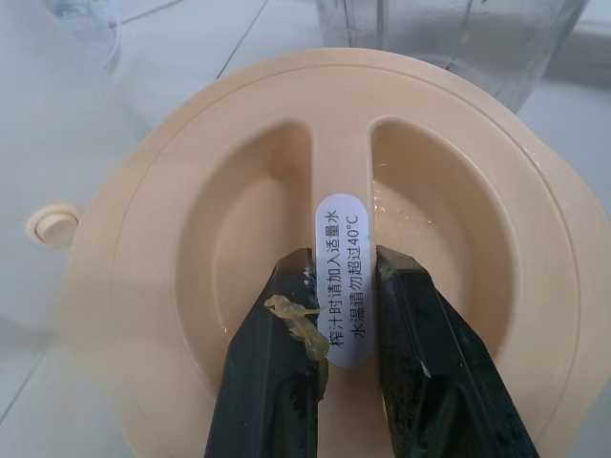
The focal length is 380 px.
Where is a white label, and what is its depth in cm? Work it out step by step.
Position in the image: (345, 288)
Edges: (342, 194), (346, 366)
Size in pixels = √((346 - 342)² + (366 - 194)²) = 172 px
True size ≈ 4.1 cm
Distance from the camera = focal length × true size / size in pixels = 380 × 4.1 / 172 = 9.1 cm
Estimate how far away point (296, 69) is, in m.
0.116
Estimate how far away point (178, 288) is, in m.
0.096
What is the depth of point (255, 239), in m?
0.115
